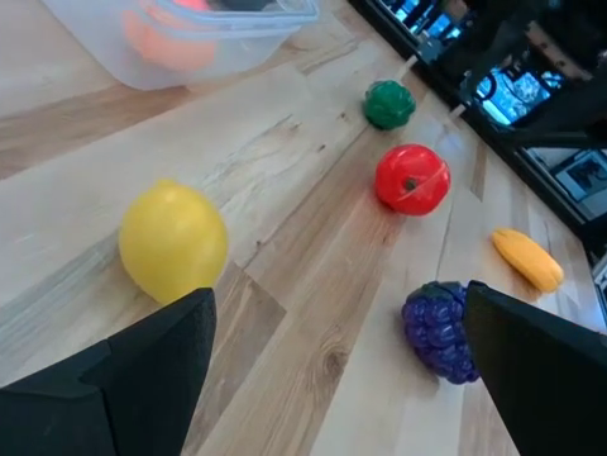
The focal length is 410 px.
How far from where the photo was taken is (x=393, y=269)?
30.3cm

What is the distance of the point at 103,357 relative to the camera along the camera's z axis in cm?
6.7

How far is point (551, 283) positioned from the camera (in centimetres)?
42.9

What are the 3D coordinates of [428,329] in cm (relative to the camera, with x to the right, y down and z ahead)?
(7.5, 6.1, 24.6)

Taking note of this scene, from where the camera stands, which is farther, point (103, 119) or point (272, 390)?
point (103, 119)

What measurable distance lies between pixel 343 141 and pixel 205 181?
16.9 cm

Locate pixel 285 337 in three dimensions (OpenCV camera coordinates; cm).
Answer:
(-1.0, 5.6, 20.8)

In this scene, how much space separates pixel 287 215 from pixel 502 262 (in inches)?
11.14

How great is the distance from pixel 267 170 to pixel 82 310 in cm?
15.4

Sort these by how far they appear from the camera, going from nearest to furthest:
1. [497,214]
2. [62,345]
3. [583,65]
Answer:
[62,345], [583,65], [497,214]

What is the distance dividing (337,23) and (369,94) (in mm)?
189

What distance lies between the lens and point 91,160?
19.7 centimetres

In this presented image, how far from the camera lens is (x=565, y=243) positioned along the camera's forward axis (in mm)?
629

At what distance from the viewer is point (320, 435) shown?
189 millimetres

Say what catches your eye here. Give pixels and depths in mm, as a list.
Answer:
- yellow lemon (172, 240): 154 mm

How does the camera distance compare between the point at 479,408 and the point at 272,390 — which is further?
the point at 479,408

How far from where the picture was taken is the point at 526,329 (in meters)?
0.079

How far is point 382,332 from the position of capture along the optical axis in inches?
10.10
